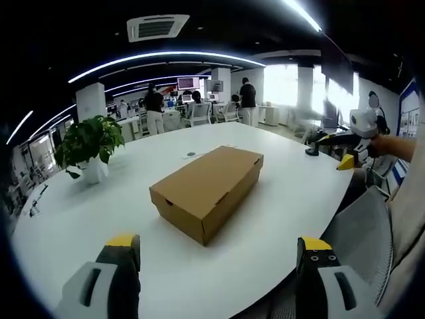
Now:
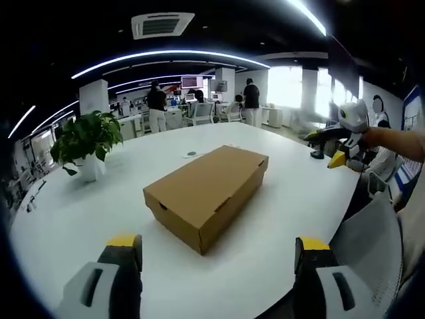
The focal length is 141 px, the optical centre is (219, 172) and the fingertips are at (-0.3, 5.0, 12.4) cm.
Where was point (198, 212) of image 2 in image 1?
[201, 206]
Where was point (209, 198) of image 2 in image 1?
[210, 193]
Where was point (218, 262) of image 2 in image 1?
[219, 252]
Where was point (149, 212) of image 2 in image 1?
[154, 210]
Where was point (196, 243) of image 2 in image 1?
[199, 235]
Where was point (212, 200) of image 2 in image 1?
[212, 194]
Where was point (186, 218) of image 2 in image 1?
[190, 211]
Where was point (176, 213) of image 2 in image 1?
[182, 207]
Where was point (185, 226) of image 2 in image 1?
[188, 220]
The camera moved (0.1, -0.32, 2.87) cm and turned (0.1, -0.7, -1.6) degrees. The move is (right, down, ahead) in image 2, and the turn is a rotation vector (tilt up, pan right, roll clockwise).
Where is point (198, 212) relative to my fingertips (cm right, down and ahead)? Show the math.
In image 1: (201, 206)
Lens distortion: small
With the camera's turn undone = (201, 206) rotated by (-0.1, 0.7, 1.6) degrees = (202, 206)
Shift in y = 206 - 212 = -6 px, too small to triangulate
Depth ~ 20.3 cm
Right of the camera ~ -3.1 cm
Down from the camera ~ 6.0 cm
From the fingertips = (right, down, depth) - fingertips = (-3.1, 6.0, 20.3) - (-0.3, 5.0, 12.4) = (-2.8, 1.0, 7.9) cm
Would closing now pinch that exact spot? no
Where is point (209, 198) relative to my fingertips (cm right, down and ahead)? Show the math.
In image 1: (210, 193)
Lens distortion: small
With the camera's turn undone = (210, 193) rotated by (-0.1, 0.7, 1.6) degrees = (211, 193)
Shift in y = 193 - 198 = -5 px, too small to triangulate
Depth ~ 23.1 cm
Right of the camera = (x - centre x) * depth / focal length = (209 - 219) * 23.1 / 141 = -1.6 cm
Down from the camera = (y - centre y) * depth / focal length = (198 - 172) * 23.1 / 141 = 4.3 cm
From the fingertips = (right, down, depth) - fingertips = (-1.6, 4.3, 23.1) - (-0.3, 5.0, 12.4) = (-1.3, -0.7, 10.7) cm
Would closing now pinch that exact spot? no
